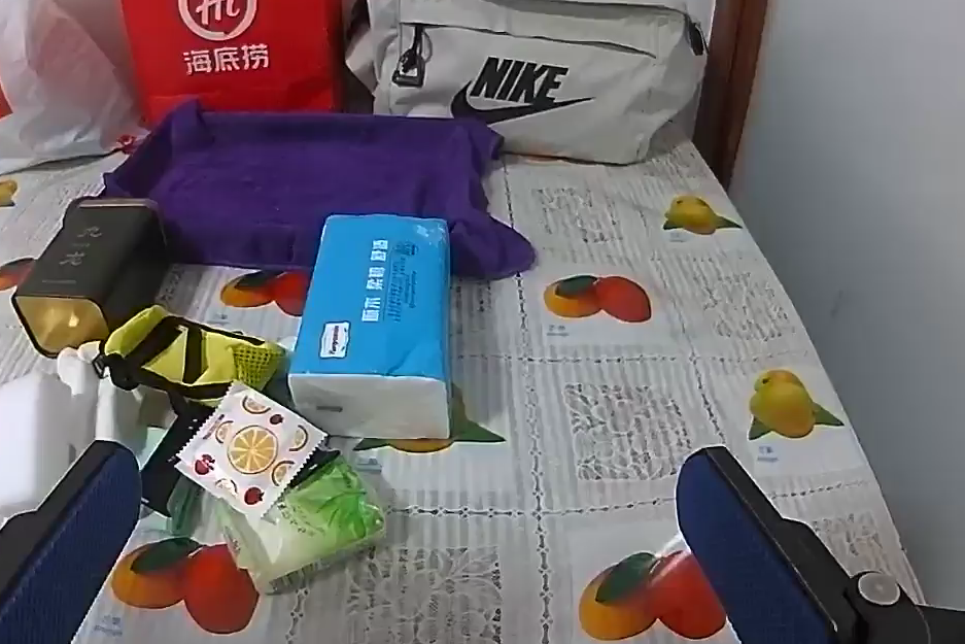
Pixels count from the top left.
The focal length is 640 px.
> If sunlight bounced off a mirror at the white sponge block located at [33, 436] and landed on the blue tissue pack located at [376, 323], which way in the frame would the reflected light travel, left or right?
Right
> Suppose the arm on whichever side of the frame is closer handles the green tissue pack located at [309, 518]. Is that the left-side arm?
Yes
